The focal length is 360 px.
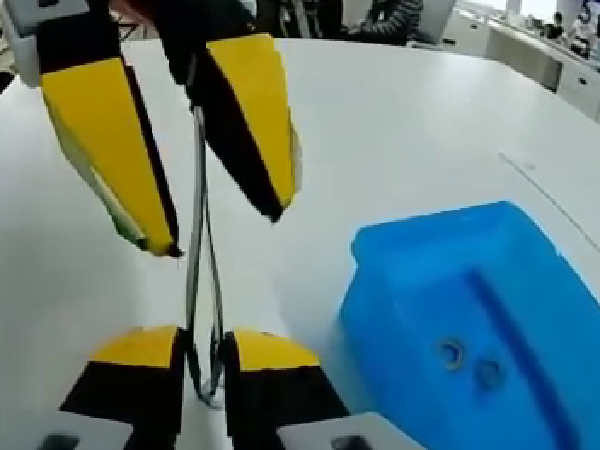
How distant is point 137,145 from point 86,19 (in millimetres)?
43

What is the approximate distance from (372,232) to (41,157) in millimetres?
257

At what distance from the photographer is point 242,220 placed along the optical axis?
226mm

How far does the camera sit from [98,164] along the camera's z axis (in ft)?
0.211

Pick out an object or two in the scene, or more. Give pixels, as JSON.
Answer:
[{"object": "tweezers", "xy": [200, 278]}]

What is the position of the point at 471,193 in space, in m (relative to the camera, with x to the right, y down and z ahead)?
(0.156, -0.022, 0.297)

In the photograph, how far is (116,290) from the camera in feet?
0.544

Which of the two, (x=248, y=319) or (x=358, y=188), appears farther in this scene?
(x=358, y=188)

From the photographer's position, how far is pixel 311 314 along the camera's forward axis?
7.17 inches

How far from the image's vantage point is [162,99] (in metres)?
0.345

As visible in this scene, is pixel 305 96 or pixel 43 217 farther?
pixel 305 96

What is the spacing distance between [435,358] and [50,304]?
174 mm

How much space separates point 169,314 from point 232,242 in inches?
2.40

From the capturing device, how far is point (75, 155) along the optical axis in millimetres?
68

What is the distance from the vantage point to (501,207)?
19.1cm

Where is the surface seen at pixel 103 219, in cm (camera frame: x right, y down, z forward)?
(-12.2, -0.1, 20.0)

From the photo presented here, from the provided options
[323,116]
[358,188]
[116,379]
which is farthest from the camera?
[323,116]

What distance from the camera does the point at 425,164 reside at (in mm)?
321
